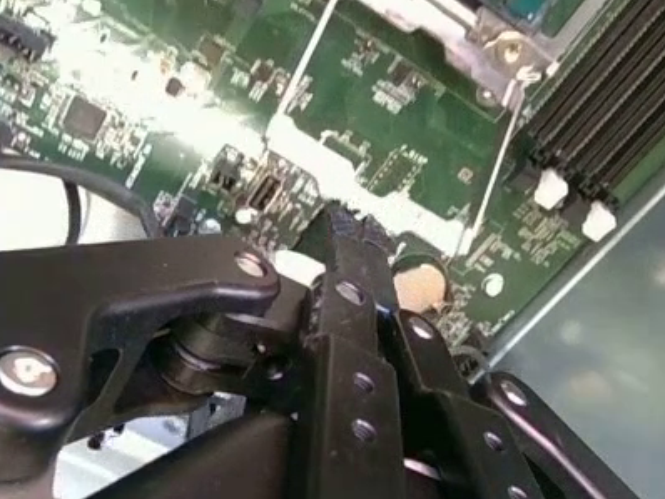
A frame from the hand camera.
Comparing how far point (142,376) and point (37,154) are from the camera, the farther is point (37,154).
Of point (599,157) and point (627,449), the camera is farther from point (599,157).
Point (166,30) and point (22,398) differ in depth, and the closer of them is point (22,398).
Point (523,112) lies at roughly 209 millimeters from the camera.
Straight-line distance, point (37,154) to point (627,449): 194 millimeters.
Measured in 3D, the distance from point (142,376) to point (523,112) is 151 millimeters.
